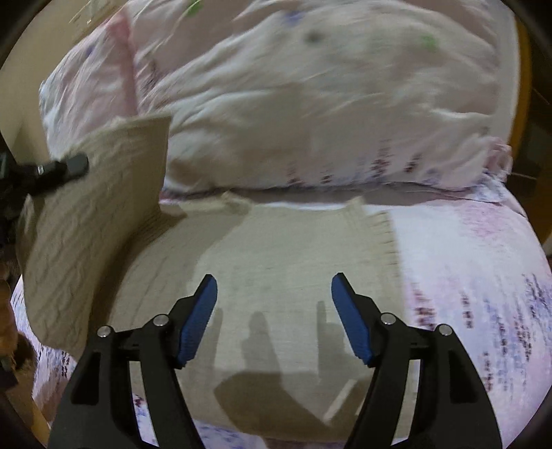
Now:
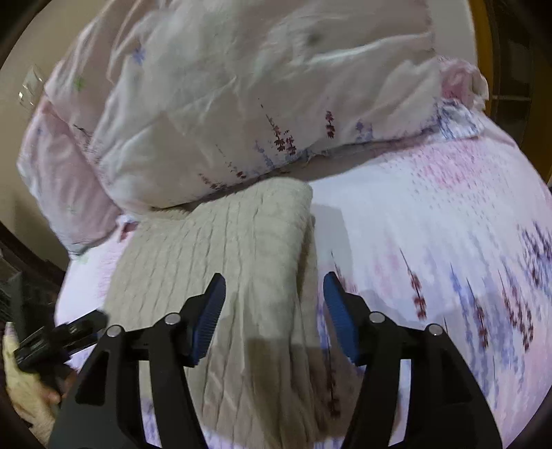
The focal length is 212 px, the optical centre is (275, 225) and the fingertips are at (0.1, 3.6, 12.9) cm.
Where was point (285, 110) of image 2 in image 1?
[398, 138]
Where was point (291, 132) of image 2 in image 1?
[392, 158]
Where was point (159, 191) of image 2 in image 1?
[233, 165]
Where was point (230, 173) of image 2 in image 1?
[319, 174]
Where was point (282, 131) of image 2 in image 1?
[388, 154]
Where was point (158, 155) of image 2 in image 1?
[262, 124]
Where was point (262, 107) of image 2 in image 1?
[386, 127]
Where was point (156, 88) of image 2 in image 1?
[300, 59]
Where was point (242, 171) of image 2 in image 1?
[329, 176]
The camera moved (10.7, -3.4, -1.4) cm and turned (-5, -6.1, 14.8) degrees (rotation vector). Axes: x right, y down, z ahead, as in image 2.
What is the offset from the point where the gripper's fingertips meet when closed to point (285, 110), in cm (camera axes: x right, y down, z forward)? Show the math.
Same point in image 1: (398, 138)
Lens distortion: too large to triangulate
Depth by eye ≈ 17.0 cm
Right of the camera ≈ 0.9 cm
Down from the camera ≈ -10.4 cm
From the fingertips = (right, down, depth) - fingertips = (0.9, -10.4, 17.0) - (0.1, 3.6, 12.9) = (0.8, -14.0, 4.1) cm
Between the fingers? no
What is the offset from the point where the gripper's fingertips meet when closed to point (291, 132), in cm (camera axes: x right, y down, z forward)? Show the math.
Same point in image 1: (392, 158)
Lens distortion: too large to triangulate
Depth by eye ≈ 19.5 cm
Right of the camera ≈ 1.6 cm
Down from the camera ≈ -9.2 cm
From the fingertips = (right, down, depth) - fingertips = (1.6, -9.2, 19.5) - (0.1, 3.6, 12.9) = (1.5, -12.8, 6.6) cm
Between the fingers? no
